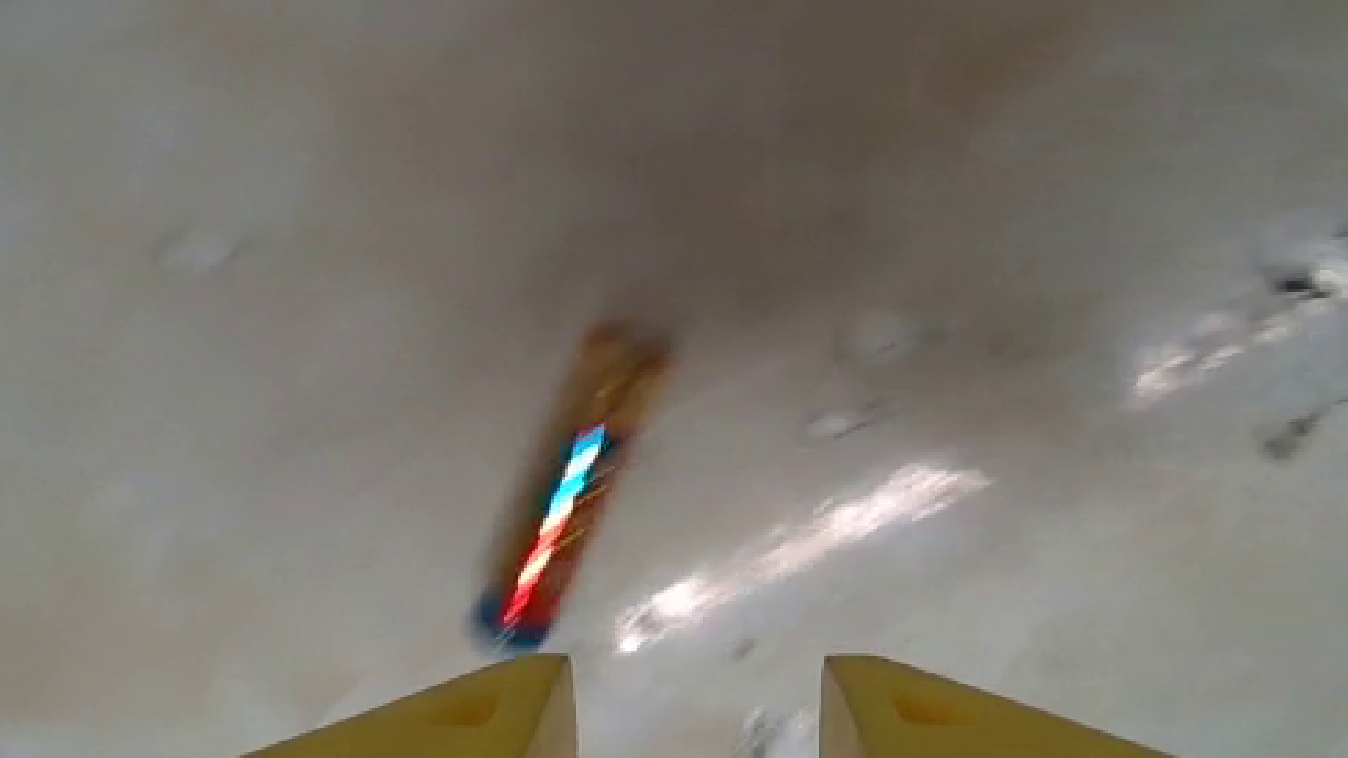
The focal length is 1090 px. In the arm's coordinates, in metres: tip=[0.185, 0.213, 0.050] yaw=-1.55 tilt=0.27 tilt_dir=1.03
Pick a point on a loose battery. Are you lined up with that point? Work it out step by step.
Loose battery: pixel (560, 514)
Spot straight below the gripper: (769, 508)
Offset right in the picture: about -0.026 m
Offset up in the picture: about -0.002 m
Picture right, in the arm's axes = (cos(yaw), sin(yaw)) = (cos(-1.55), sin(-1.55)) = (0.021, -1.000)
Picture up, in the arm's axes = (-sin(yaw), cos(yaw)) = (1.000, 0.021)
Move = offset right * picture right + offset up * picture up = -0.026 * (0.021, -1.000) + (-0.002) * (1.000, 0.021) = (-0.003, 0.026) m
Target = tip + move = (0.185, 0.213) + (-0.003, 0.026) = (0.182, 0.239) m
Length of the move = sqrt((-0.003)^2 + 0.026^2) = 0.026 m
Lined up (within 0.02 m)? 0.026 >= 0.02, so no
